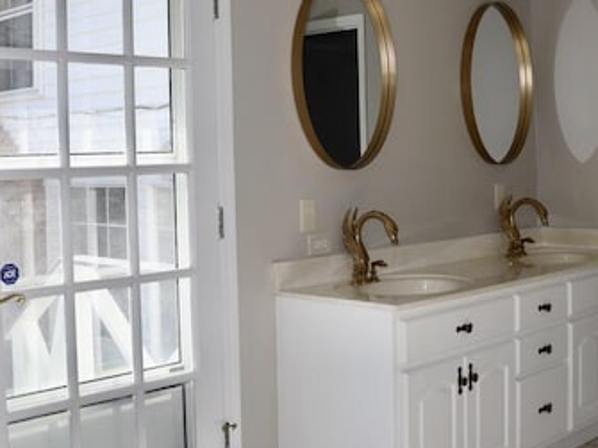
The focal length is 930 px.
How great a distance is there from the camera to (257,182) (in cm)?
334

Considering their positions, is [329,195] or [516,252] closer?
[329,195]

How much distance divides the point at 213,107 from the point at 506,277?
1365 millimetres

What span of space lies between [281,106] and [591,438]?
2.11 metres

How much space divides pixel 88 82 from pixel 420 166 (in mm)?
1694

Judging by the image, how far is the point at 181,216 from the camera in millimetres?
3135

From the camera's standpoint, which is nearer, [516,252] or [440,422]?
[440,422]

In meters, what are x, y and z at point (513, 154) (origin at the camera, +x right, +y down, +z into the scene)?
(1.06, -0.34, 4.59)

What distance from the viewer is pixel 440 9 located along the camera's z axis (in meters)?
4.14

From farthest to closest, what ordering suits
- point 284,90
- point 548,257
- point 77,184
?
point 548,257 → point 284,90 → point 77,184

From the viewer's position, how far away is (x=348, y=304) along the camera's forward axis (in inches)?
124

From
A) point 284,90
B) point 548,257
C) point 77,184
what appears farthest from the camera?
point 548,257

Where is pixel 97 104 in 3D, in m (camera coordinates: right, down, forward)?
(-0.63, -0.37, 2.88)

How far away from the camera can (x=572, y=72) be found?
15.1ft

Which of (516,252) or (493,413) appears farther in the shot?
(516,252)

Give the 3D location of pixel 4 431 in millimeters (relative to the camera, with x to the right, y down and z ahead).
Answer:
(-836, 586, 2689)

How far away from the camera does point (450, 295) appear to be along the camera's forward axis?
129 inches

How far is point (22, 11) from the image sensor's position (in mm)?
2695

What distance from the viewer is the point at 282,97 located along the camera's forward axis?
3.42 m

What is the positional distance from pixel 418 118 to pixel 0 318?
2067mm

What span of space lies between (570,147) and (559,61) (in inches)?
17.1

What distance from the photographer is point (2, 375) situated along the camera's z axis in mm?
2691

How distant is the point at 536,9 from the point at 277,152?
6.62 feet
